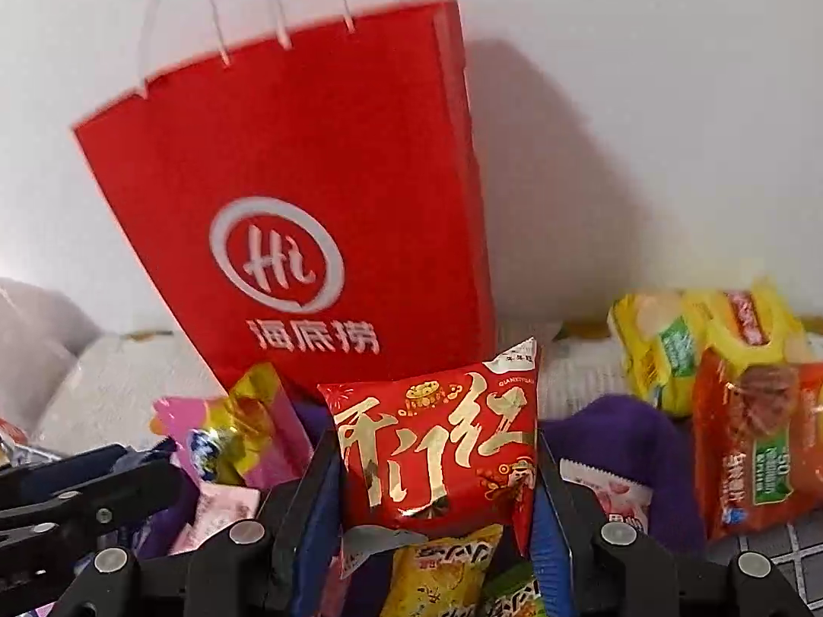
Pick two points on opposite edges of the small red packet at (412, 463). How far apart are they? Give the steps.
Actual size ≈ 4.4 cm
Opposite edges: (345, 473), (535, 445)
Size in the image = √((535 - 345)² + (473 - 445)²) = 192 px
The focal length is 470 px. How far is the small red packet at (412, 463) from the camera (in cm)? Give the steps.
Depth = focal length · actual size / size in the image = 470 · 4.4 / 192 = 10.8 cm
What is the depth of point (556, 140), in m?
0.32
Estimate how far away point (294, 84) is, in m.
0.19
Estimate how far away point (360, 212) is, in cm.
23.2
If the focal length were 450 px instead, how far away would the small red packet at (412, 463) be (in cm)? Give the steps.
Depth = focal length · actual size / size in the image = 450 · 4.4 / 192 = 10.3 cm
